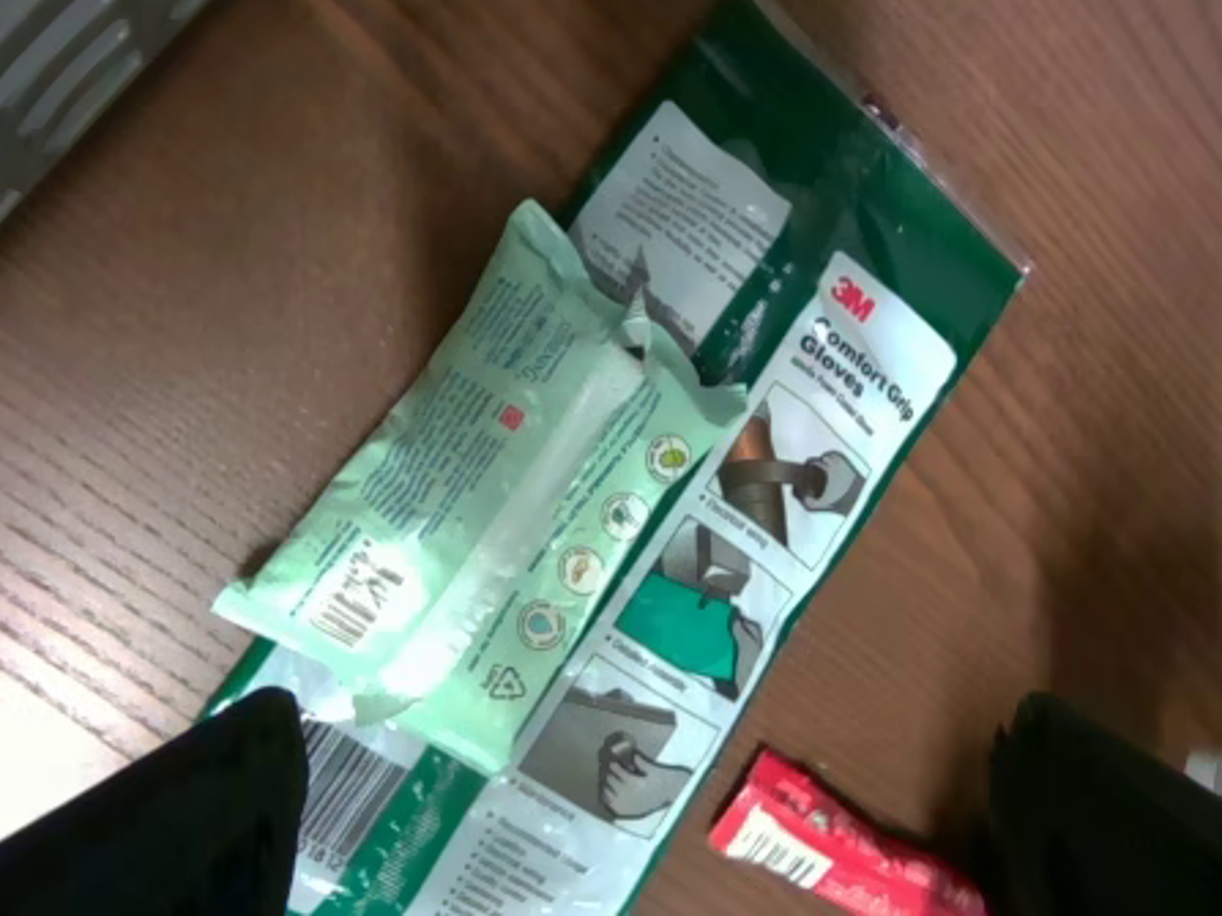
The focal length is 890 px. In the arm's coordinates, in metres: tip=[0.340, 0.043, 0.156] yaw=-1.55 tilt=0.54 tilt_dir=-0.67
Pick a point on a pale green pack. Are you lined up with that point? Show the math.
Pale green pack: at (430, 583)
Going straight down, the gripper lands at: (450, 538)
Gap right in the image ≈ -0.004 m
Gap up in the image ≈ -0.011 m
Image right, in the arm's axes = (cos(yaw), sin(yaw)) = (cos(-1.55), sin(-1.55)) = (0.021, -1.000)
Image up, in the arm's axes = (-sin(yaw), cos(yaw)) = (1.000, 0.021)
Move = gap right * image right + gap up * image up = -0.004 * (0.021, -1.000) + (-0.011) * (1.000, 0.021) = (-0.011, 0.004) m
Target = tip + move = (0.340, 0.043) + (-0.011, 0.004) = (0.329, 0.047) m
Distance to move = sqrt((-0.011)^2 + 0.004^2) = 0.012 m
Lined up (within 0.02 m)? 0.012 < 0.02, so yes
